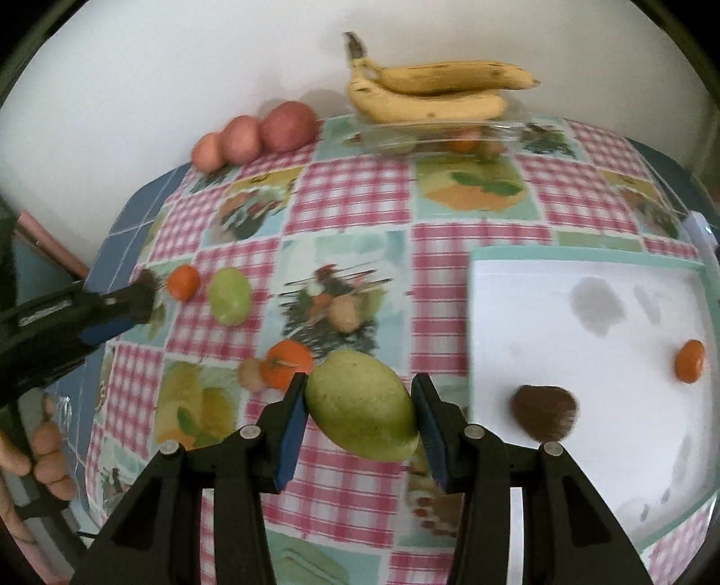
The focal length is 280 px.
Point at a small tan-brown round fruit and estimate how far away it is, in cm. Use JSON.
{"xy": [343, 313], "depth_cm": 18.6}
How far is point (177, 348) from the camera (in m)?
0.236
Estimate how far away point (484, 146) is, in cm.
22.8
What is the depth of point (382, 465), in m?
0.157
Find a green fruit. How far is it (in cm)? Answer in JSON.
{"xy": [358, 401], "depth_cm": 9.6}
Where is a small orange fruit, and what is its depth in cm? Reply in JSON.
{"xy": [183, 281], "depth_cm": 23.8}
